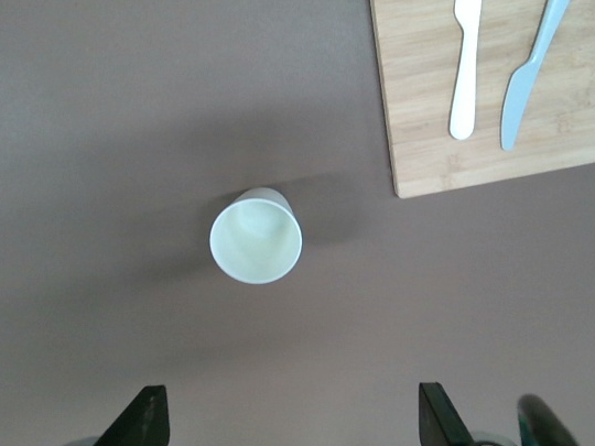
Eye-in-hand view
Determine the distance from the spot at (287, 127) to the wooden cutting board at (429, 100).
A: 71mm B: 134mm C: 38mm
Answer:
B
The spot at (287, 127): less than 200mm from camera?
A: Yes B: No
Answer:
B
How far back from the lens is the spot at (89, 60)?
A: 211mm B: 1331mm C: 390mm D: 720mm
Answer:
C
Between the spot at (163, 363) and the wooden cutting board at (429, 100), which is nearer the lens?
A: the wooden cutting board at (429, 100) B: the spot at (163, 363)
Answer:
A
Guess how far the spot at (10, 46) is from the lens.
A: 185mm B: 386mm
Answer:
B
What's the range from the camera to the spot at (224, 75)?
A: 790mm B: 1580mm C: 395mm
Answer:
C
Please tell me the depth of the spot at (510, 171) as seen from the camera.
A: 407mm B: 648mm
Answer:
A
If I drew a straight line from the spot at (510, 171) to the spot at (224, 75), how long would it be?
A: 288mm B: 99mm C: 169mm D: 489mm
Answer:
A
